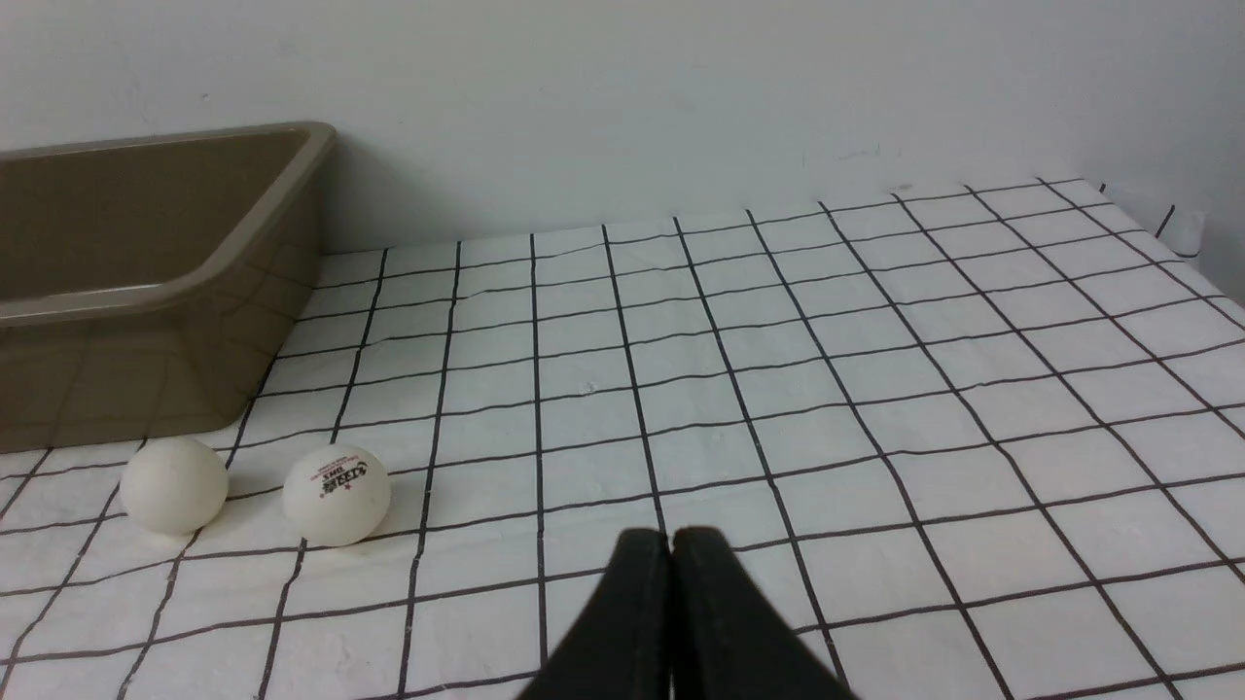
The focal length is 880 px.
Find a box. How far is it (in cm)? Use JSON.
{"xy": [146, 350], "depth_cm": 39.7}
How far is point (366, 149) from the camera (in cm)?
56.3
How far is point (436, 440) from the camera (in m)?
0.41
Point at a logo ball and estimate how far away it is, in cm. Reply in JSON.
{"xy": [337, 495], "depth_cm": 34.6}
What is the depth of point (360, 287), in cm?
55.7
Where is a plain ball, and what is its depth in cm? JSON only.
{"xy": [175, 484], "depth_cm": 36.2}
